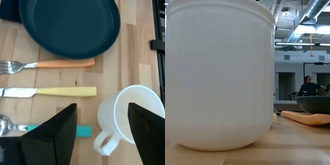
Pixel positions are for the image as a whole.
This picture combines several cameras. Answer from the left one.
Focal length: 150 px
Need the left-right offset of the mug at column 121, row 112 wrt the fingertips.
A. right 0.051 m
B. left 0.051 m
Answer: A. right 0.051 m
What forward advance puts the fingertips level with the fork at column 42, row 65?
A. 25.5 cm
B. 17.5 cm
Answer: B. 17.5 cm
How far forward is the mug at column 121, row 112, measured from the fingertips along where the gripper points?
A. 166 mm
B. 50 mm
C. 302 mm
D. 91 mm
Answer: A. 166 mm
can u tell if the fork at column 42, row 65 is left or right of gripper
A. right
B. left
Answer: B. left
